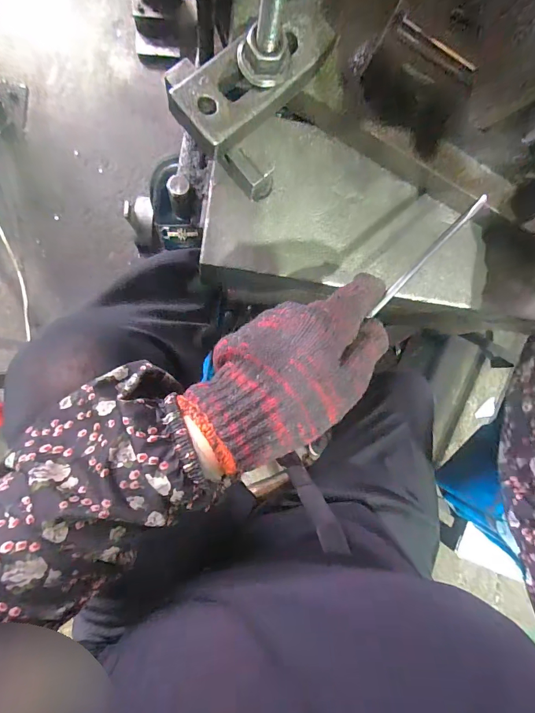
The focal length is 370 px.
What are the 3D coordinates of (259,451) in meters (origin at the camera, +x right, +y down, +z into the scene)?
(-0.005, 0.053, 0.207)

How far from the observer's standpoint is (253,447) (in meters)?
0.20

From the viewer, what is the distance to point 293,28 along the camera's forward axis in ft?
0.91

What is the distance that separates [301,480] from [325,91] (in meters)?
0.38

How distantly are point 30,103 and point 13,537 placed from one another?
49.15 inches

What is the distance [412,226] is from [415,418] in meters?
0.30

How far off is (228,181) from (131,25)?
1.14 meters

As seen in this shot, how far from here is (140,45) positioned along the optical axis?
3.425ft

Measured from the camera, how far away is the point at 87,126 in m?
1.03

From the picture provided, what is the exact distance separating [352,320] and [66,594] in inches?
8.74

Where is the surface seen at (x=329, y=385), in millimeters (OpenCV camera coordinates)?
(35, 17, 211)

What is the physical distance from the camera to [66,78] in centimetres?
102.5

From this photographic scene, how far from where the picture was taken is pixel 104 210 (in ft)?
3.45

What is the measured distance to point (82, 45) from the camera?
3.408ft

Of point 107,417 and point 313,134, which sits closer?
point 107,417

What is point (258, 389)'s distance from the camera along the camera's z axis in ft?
0.68

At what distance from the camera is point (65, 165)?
3.395ft

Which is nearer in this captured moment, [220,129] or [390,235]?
[220,129]

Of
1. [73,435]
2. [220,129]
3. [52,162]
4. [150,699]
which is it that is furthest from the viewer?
[52,162]

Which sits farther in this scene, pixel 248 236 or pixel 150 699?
pixel 248 236

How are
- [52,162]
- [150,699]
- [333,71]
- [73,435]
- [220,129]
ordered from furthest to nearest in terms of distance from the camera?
1. [52,162]
2. [333,71]
3. [220,129]
4. [73,435]
5. [150,699]

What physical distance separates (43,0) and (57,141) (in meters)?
0.40

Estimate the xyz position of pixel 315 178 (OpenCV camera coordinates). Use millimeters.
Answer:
(44, -162, 335)
